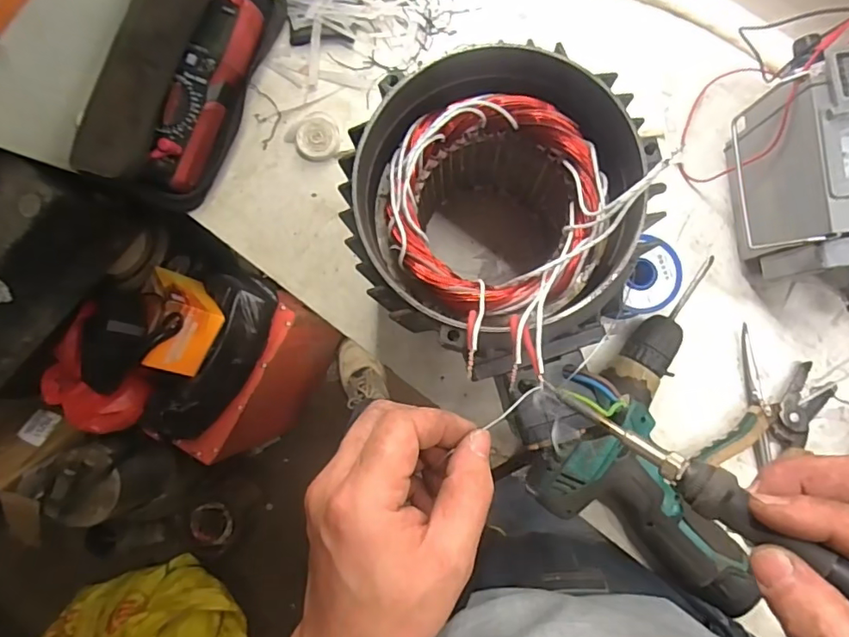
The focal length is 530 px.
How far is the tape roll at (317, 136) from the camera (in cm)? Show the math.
Edge pixels: (318, 115), (318, 162)
True size ≈ 4.6 cm
Size in pixels = 162 - 115 = 47 px
Distance from the camera = focal length * true size / size in pixels = 530 * 4.6 / 47 = 51.9 cm
